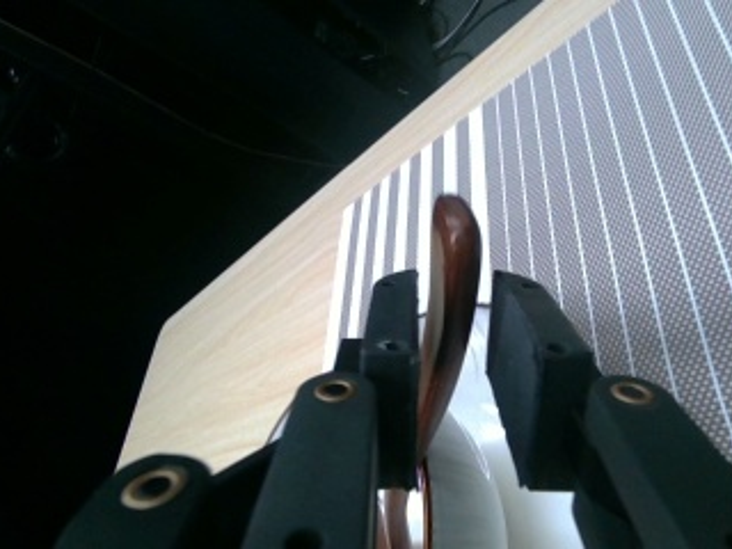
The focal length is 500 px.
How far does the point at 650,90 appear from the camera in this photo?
21.1 cm

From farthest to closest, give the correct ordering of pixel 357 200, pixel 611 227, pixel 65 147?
pixel 65 147 > pixel 357 200 > pixel 611 227

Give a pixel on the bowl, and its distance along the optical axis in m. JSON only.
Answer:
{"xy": [463, 486], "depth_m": 0.142}

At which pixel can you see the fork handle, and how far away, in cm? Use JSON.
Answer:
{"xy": [454, 257], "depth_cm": 8.0}

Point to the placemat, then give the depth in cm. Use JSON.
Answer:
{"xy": [664, 172], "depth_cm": 19.0}

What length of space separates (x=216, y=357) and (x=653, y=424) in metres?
0.517

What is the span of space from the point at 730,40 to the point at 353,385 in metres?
0.218

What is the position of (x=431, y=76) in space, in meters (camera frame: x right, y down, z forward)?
(0.219, -0.660, 1.642)

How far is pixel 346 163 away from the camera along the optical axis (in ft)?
5.311

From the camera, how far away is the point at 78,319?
124.3 cm

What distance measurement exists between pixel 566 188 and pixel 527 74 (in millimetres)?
98

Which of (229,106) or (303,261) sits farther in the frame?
(229,106)

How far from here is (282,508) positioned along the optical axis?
0.051 metres

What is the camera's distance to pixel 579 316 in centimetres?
19.8

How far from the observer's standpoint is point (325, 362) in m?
0.348

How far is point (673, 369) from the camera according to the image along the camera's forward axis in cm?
16.1

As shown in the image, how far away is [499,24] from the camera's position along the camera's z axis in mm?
1522

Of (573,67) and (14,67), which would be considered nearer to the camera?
(573,67)

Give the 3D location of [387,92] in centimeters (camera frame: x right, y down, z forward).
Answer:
(7.0, -56.4, 153.7)

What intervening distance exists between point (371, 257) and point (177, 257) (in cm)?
121.5
